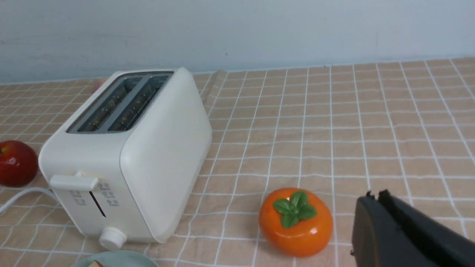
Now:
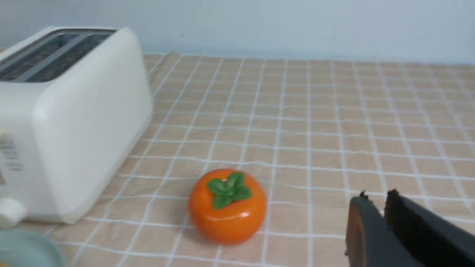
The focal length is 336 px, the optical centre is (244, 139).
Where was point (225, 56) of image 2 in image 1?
[269, 69]
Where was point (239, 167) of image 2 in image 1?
[298, 180]
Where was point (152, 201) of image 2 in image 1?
[226, 217]
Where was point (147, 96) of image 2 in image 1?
[208, 121]
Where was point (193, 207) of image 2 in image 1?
[266, 225]
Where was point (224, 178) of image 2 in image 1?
[288, 197]
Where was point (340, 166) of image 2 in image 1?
[399, 173]
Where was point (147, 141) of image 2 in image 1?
[211, 160]
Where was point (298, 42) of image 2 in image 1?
[341, 48]
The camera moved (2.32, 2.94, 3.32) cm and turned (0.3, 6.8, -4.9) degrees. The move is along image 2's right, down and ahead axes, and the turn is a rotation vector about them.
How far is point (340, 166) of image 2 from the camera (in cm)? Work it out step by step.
Same point in image 1: (399, 173)
Lens distortion: small
Without the rotation = (399, 173) rotated by (-0.3, -6.8, 4.9) degrees = (350, 184)
Shift in y = 184 - 166 = 18 px
Pixels from centre = 184 - 139 = 45 px
Depth = (focal length · move down - pixels from centre · move ahead) / shift = (336 · 2.94 - 45 · 3.32) / 18 = (987.84 - 149.4) / 18 = 838.44 / 18 = 46.6 cm
